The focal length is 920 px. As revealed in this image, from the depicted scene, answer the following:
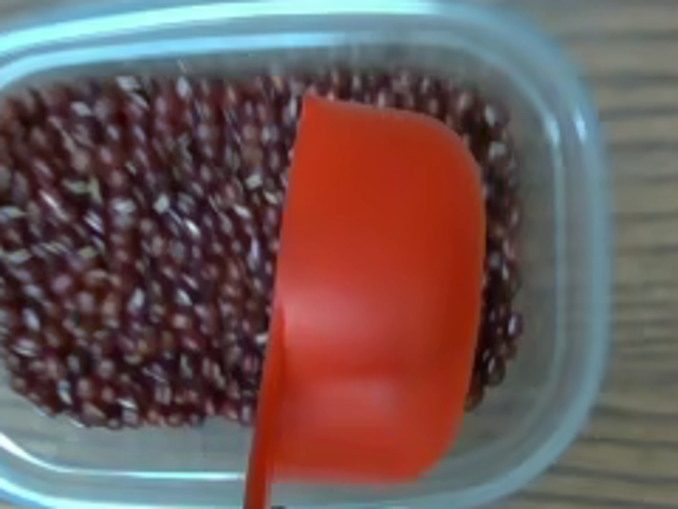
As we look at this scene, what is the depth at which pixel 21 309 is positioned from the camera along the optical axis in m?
0.227

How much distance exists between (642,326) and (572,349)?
78 mm

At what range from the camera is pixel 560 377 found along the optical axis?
206 mm

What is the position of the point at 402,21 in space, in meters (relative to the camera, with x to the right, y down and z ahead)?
(0.013, -0.049, 0.200)

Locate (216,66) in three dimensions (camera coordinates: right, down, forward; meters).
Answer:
(-0.031, -0.046, 0.227)

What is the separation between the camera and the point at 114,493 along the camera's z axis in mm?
207

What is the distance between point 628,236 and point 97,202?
5.93 inches

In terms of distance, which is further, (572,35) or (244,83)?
(572,35)

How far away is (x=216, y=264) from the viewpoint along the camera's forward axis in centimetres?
23.5

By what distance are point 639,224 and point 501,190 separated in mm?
62

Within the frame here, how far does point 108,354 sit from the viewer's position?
233 millimetres

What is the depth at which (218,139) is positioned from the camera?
0.768 feet

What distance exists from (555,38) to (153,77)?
11.5 centimetres

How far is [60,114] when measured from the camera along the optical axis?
22.3 cm

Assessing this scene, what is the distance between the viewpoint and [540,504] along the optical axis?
278 mm

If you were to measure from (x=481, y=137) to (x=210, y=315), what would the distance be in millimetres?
81

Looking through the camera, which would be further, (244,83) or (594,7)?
(594,7)

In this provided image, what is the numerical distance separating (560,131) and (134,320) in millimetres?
113

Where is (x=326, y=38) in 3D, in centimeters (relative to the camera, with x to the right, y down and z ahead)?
(-0.3, -4.8, 20.8)

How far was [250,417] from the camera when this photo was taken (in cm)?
24.4
